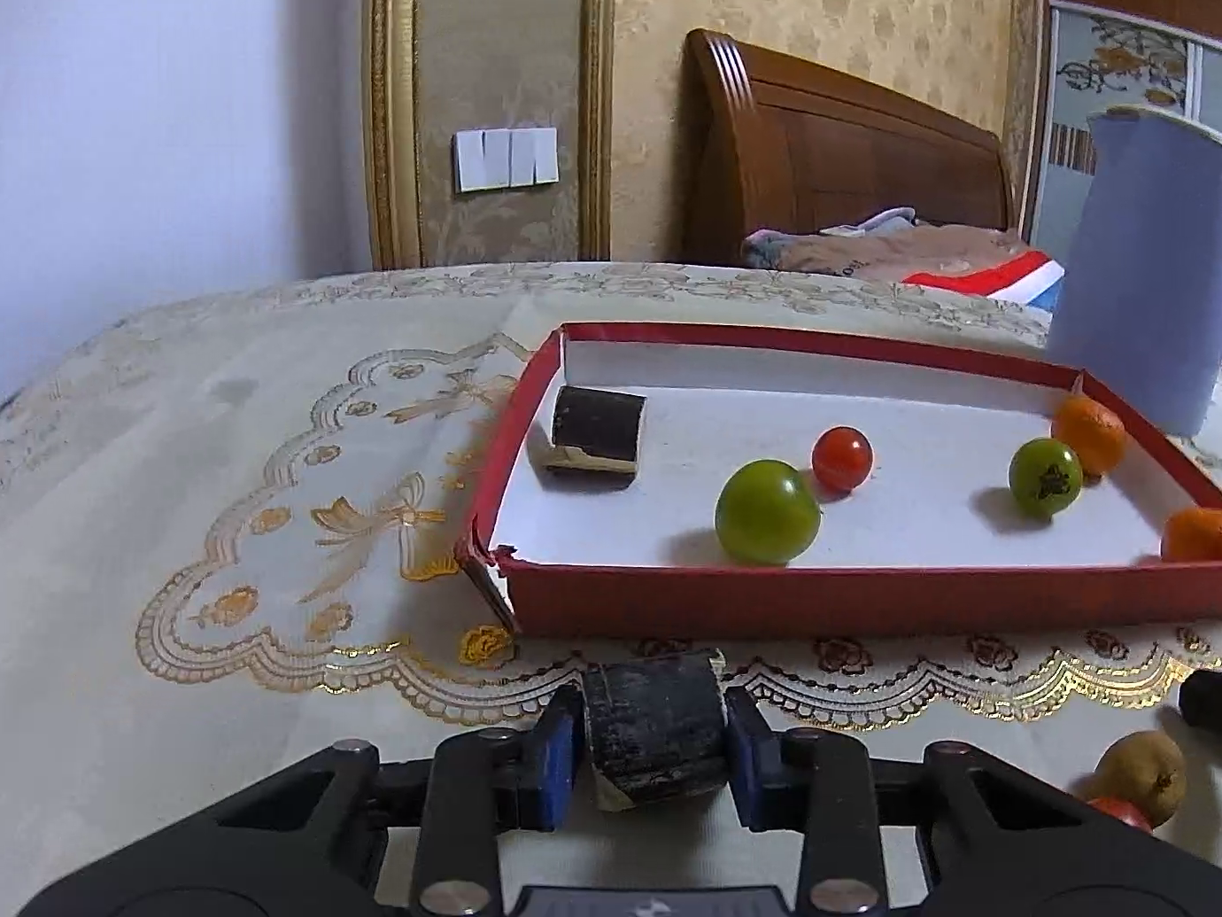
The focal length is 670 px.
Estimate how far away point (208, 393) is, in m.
0.349
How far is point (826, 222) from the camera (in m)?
1.305
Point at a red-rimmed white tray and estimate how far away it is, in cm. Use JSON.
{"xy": [930, 547], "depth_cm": 24.0}
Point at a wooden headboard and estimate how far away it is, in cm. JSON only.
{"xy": [807, 147], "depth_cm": 121.1}
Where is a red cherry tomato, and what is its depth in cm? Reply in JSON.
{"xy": [841, 460], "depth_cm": 25.7}
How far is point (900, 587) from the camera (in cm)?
18.0
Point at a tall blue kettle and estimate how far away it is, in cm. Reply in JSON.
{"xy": [1161, 295], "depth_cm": 33.6}
